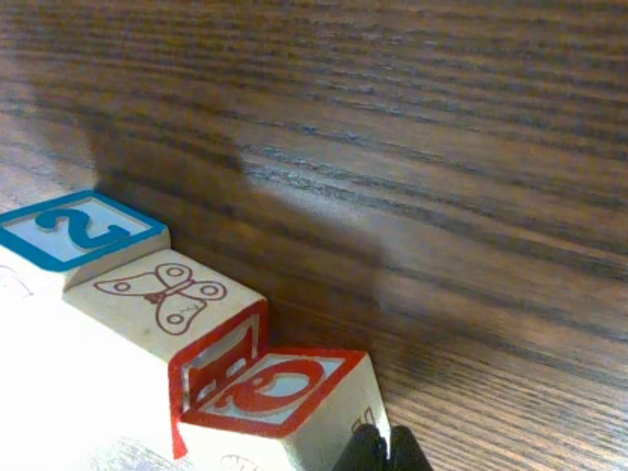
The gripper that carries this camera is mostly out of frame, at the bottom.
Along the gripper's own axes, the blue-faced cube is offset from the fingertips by 7.1 centimeters to the left, 3.2 centimeters up and 2.7 centimeters forward.
